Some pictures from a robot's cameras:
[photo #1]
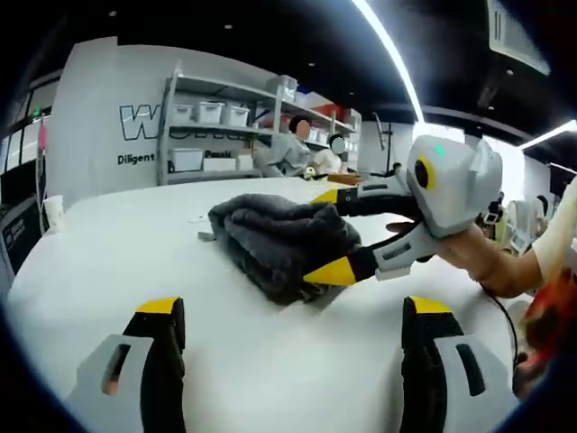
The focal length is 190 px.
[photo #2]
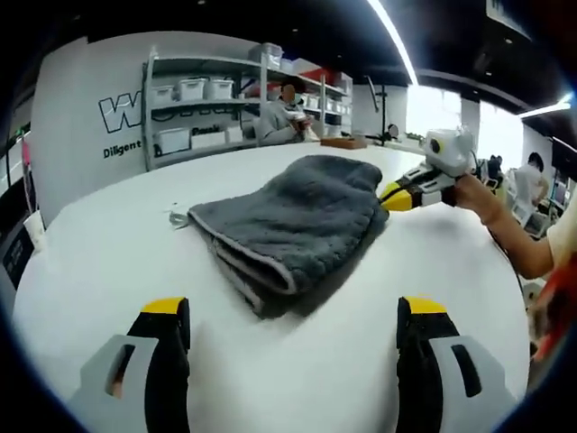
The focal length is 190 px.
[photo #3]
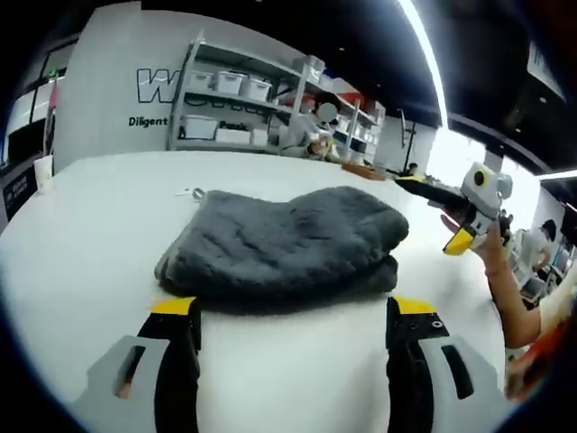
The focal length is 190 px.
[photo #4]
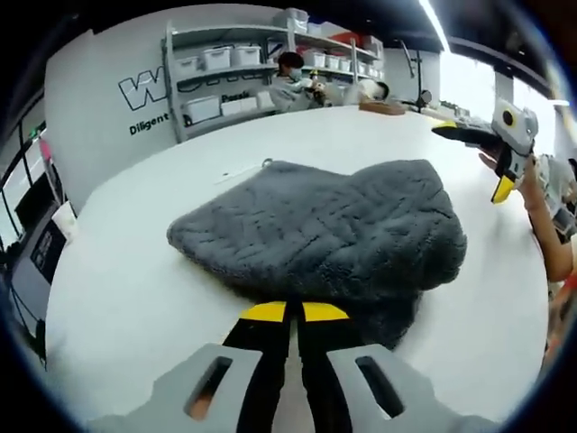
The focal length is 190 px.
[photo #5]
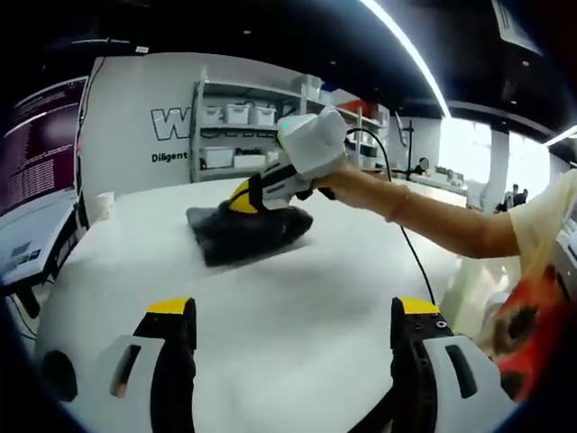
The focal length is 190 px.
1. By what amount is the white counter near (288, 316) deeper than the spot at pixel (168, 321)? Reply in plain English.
The white counter near (288, 316) is more remote from the camera than the spot at pixel (168, 321) by 133 millimetres.
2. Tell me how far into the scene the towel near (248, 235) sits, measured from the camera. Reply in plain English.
The estimated depth of the towel near (248, 235) from the camera is 310 millimetres.
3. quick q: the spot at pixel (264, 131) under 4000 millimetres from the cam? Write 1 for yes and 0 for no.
1
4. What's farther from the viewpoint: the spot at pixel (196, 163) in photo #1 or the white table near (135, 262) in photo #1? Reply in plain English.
Of the two, the spot at pixel (196, 163) in photo #1 and the white table near (135, 262) in photo #1, the farther is the spot at pixel (196, 163) in photo #1.
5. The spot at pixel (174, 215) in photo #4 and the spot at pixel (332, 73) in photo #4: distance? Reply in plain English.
The 3D distance between the spot at pixel (174, 215) in photo #4 and the spot at pixel (332, 73) in photo #4 comes to 3868 millimetres.
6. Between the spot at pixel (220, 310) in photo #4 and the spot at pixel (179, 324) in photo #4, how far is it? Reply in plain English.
The spot at pixel (179, 324) in photo #4 and the spot at pixel (220, 310) in photo #4 sit about 41 millimetres from each other.
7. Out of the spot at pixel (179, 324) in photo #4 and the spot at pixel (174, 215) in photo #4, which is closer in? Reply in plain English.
The nearer to the camera, of the spot at pixel (179, 324) in photo #4 and the spot at pixel (174, 215) in photo #4, is the spot at pixel (179, 324) in photo #4.
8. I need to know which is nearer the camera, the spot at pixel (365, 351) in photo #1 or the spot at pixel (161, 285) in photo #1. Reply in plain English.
Comparing the spot at pixel (365, 351) in photo #1 and the spot at pixel (161, 285) in photo #1, the smaller distance from the camera belongs to the spot at pixel (365, 351) in photo #1.
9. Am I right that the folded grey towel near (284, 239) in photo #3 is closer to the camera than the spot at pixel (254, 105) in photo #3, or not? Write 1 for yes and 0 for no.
1
